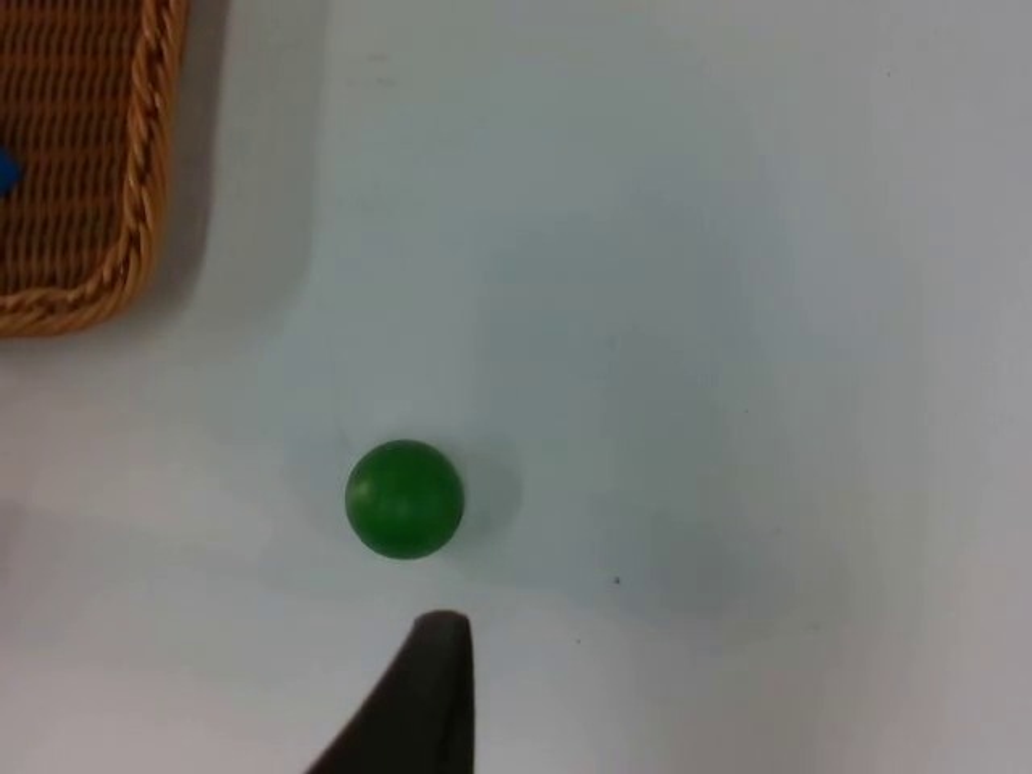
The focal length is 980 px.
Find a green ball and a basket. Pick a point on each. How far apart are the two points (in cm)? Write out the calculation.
Green ball: at (403, 492), depth ≈ 34.7 cm
Basket: at (87, 68), depth ≈ 44.4 cm
Difference across the image ≈ 23.7 cm
Depth difference = 44.4 − 34.7 = 9.7 cm
Total distance = √(difference across the image² + depth difference²) = √(23.7² + 9.7²) = 25.6 cm
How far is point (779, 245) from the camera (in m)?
0.408
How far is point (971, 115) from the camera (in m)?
0.422
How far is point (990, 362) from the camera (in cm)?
38.6
